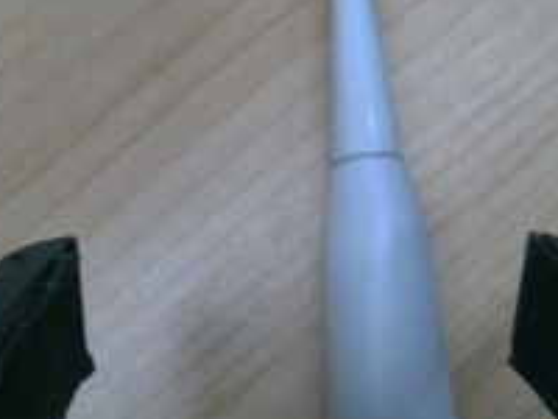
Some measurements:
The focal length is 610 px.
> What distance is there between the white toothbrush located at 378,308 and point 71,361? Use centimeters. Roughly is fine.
About 6 cm
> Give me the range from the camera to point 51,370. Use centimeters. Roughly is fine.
About 8 cm
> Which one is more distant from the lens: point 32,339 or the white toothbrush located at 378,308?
The white toothbrush located at 378,308
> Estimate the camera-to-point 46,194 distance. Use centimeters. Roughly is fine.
About 15 cm
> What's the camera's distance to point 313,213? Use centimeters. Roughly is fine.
About 14 cm
